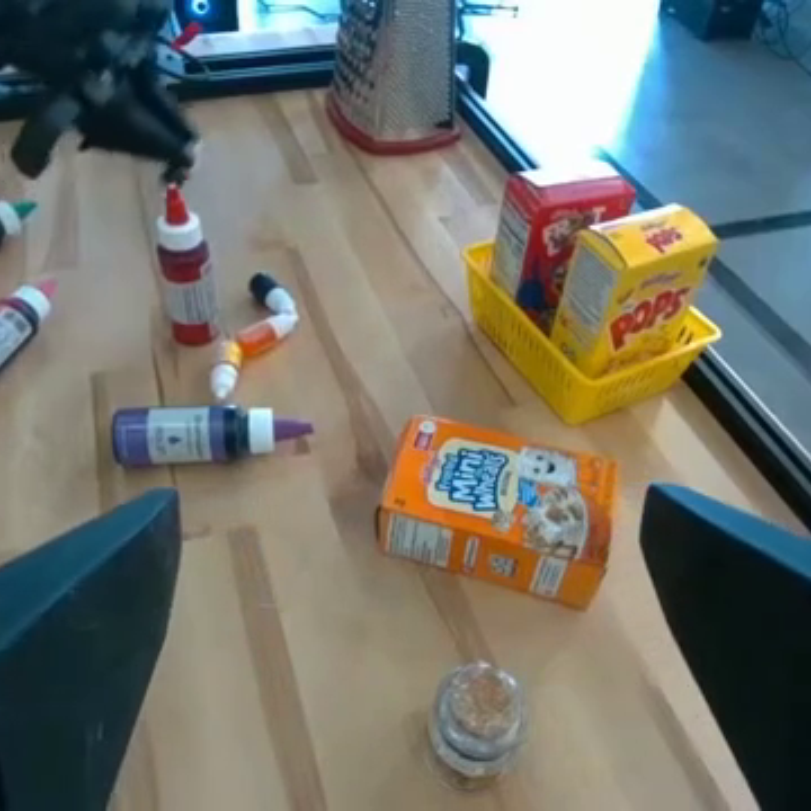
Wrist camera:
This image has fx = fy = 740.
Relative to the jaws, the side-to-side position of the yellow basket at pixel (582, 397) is 12.9 centimeters right.
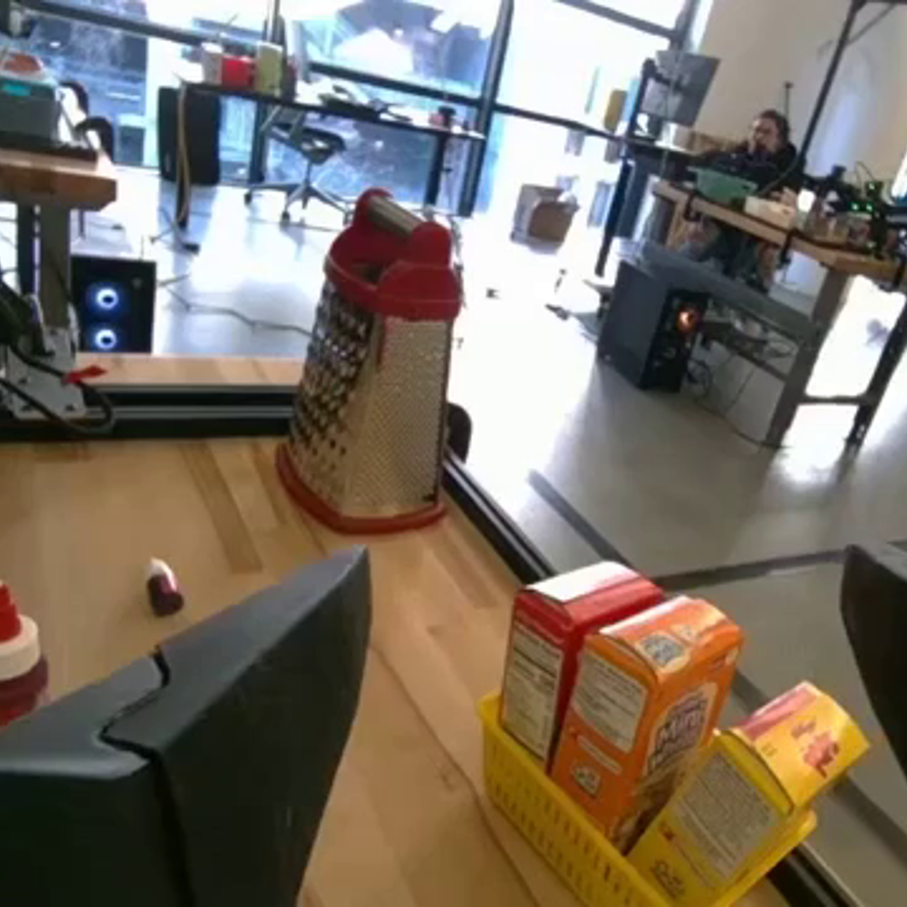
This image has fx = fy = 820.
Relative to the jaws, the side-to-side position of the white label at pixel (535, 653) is 1.8 centimeters left.
